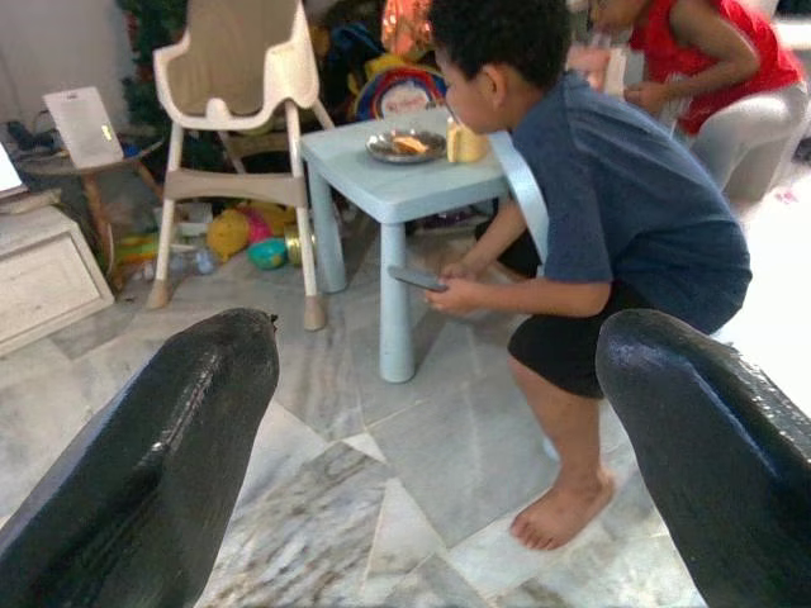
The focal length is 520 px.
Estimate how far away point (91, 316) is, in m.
1.436
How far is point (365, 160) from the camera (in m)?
1.107
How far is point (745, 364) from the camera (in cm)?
7.1
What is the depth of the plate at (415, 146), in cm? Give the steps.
Physical size ≈ 16.9 cm
Endpoints: (366, 146), (445, 146)
Size in pixels = 445 − 366 = 79 px
Depth = focal length × physical size / size in pixels = 520 × 16.9 / 79 = 111.2 cm
